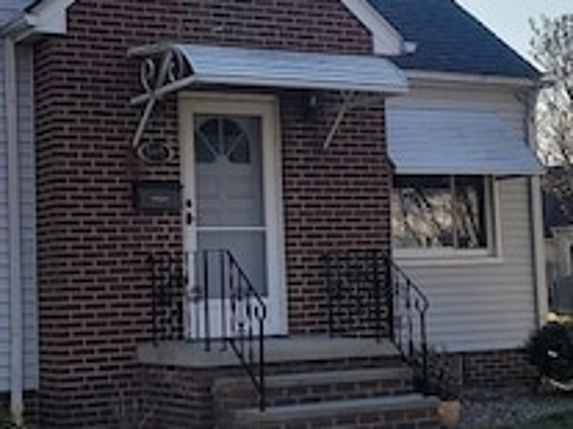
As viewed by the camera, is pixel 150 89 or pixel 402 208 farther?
pixel 402 208

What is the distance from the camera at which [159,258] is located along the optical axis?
10984 mm

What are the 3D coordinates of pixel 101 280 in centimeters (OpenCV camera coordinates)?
(-169, 60, 1073)

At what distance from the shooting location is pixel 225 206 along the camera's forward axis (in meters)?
11.6

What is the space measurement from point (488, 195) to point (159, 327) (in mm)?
5123

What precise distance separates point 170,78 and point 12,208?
1912 millimetres

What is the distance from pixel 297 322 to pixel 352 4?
3.29 m

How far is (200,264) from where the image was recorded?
1137 cm

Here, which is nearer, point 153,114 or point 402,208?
point 153,114

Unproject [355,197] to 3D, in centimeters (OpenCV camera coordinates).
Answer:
(70, -18, 1215)

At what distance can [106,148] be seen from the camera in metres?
10.8

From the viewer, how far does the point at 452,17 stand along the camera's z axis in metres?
15.4

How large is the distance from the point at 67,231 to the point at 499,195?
19.5 ft

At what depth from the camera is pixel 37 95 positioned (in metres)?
10.9

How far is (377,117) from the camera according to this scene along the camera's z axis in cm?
1238

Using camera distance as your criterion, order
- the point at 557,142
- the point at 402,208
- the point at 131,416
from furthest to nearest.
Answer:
the point at 557,142, the point at 402,208, the point at 131,416

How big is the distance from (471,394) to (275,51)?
4.67m

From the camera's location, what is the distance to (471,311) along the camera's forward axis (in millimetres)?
13993

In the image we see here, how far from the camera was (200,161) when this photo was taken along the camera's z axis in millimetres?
11478

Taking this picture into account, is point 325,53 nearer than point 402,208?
Yes

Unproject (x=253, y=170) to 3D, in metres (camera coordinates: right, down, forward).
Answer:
(-0.33, -0.44, 11.75)

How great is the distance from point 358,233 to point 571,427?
9.25 feet

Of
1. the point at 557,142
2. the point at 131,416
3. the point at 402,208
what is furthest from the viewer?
the point at 557,142
